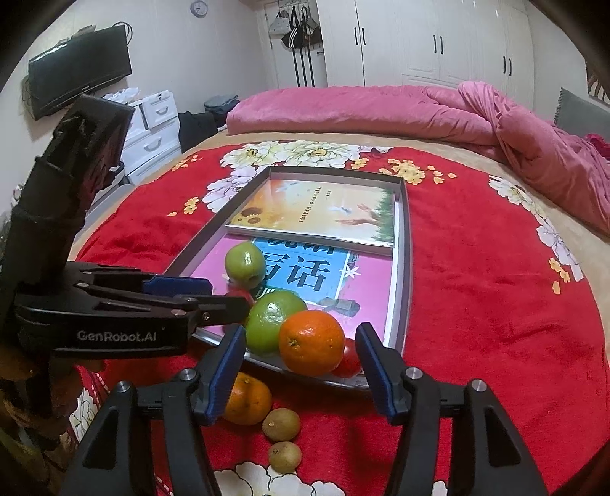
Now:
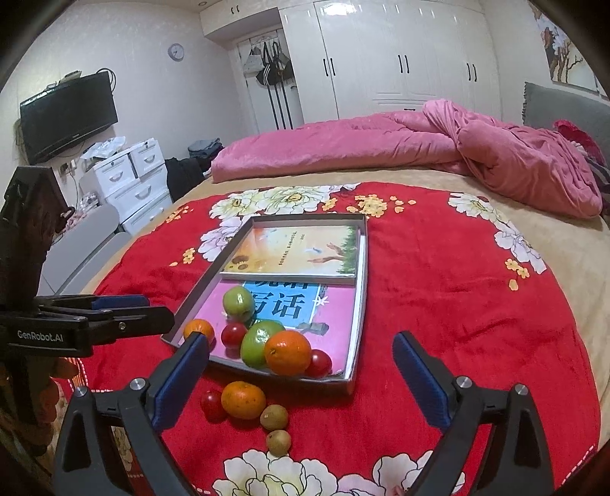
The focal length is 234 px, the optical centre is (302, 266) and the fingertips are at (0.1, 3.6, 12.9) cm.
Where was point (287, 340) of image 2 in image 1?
[313, 328]
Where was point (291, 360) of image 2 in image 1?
[318, 358]
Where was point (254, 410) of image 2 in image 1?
[255, 415]
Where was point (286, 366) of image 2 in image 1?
[309, 364]
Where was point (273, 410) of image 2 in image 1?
[282, 417]
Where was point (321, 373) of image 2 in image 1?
[352, 372]
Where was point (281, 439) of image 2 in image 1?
[290, 457]
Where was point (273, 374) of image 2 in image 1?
[288, 371]
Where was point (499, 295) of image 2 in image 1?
[544, 295]
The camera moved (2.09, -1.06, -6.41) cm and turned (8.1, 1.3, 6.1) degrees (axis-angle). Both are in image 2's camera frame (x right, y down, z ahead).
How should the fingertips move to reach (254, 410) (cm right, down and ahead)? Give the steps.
In image 1: (255, 415)
Lens distortion: significant, but it mostly cancels in the depth
Corrected for the turn = (255, 415) rotated by (-8.1, -1.3, -6.1) degrees = (264, 472)
Shift in y = 472 − 410 = 62 px
Pixels from centre = 472 − 266 = 206 px
Depth = (focal length × move down − pixels from centre × move ahead) ÷ shift = (234 × (-1.06) − 206 × (-6.41)) ÷ 62 = (-248.04 − (-1320.46)) ÷ 62 = 1072.42 ÷ 62 = 17.3 cm
Right of the camera ≈ -4.2 cm
Down from the camera ≈ 12.5 cm
Offset = (right, down, depth) − fingertips = (-4.2, 12.5, 17.3) − (0.1, 3.6, 12.9) = (-4.3, 8.9, 4.4) cm
Would closing now pinch that exact spot? no
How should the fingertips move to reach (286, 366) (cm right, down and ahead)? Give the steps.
In image 1: (309, 364)
Lens distortion: small
Corrected for the turn = (309, 364) rotated by (-8.1, -1.3, -6.1) degrees = (317, 404)
Shift in y = 404 − 366 = 38 px
Pixels from centre = 404 − 266 = 138 px
Depth = (focal length × move down − pixels from centre × move ahead) ÷ shift = (234 × (-1.06) − 138 × (-6.41)) ÷ 38 = (-248.04 − (-884.58)) ÷ 38 = 636.54 ÷ 38 = 16.8 cm
Right of the camera ≈ -1.2 cm
Down from the camera ≈ 7.7 cm
Offset = (right, down, depth) − fingertips = (-1.2, 7.7, 16.8) − (0.1, 3.6, 12.9) = (-1.3, 4.1, 3.9) cm
Would closing now pinch that exact spot? no
